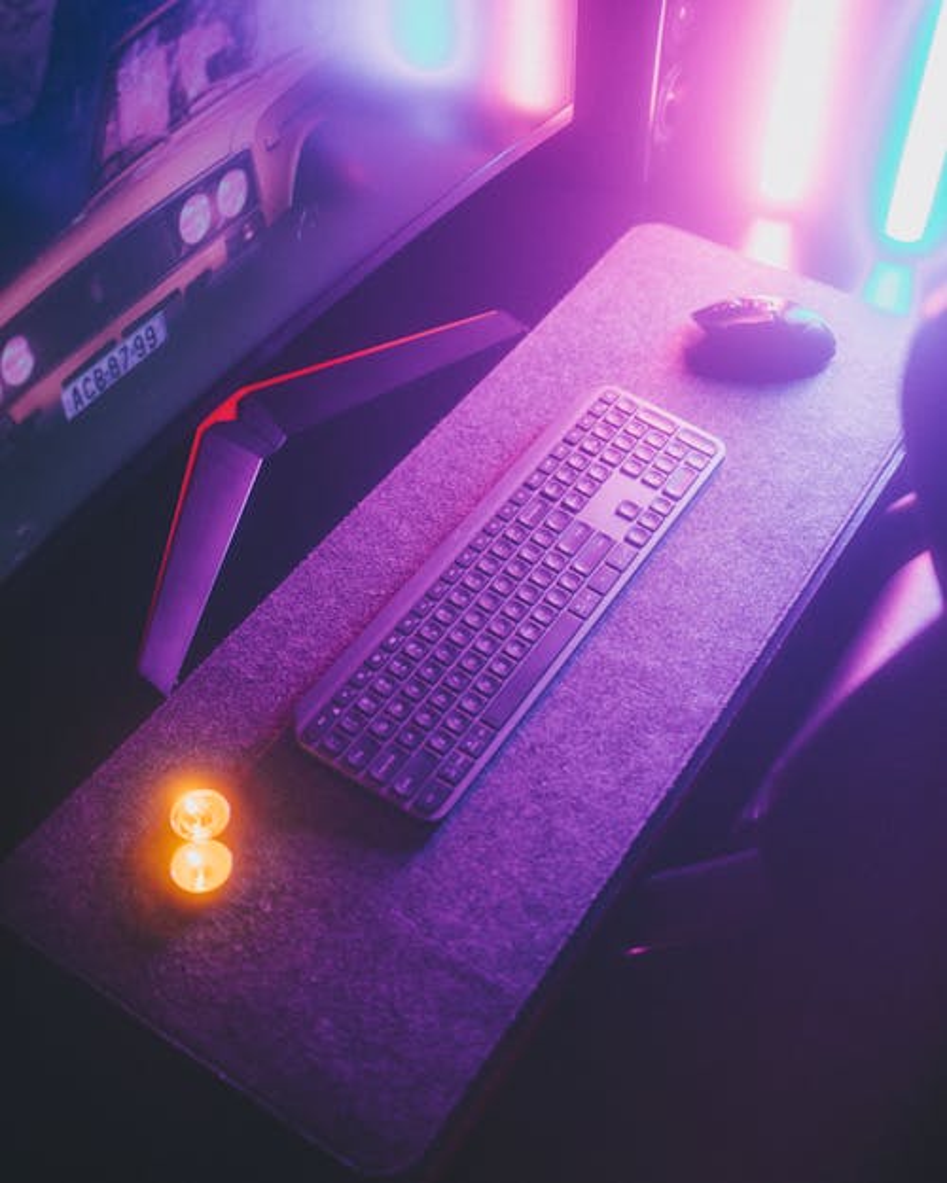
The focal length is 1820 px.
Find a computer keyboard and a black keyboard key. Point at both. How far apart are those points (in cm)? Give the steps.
Computer keyboard: pixel (504, 602), depth ~ 140.1 cm
Black keyboard key: pixel (531, 670), depth ~ 136.5 cm
Gap across the image ~ 5.4 cm
Depth gap = 140.1 - 136.5 = 3.6 cm
Total distance = sqrt(gap across the image**2 + depth gap**2) = sqrt(5.4**2 + 3.6**2) = 6.5 cm
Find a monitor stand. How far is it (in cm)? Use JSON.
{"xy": [260, 440], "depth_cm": 149.0}
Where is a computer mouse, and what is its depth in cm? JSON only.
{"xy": [760, 339], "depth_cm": 156.6}
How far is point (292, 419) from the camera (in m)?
1.510
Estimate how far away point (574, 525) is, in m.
1.457
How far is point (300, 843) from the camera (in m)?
1.302
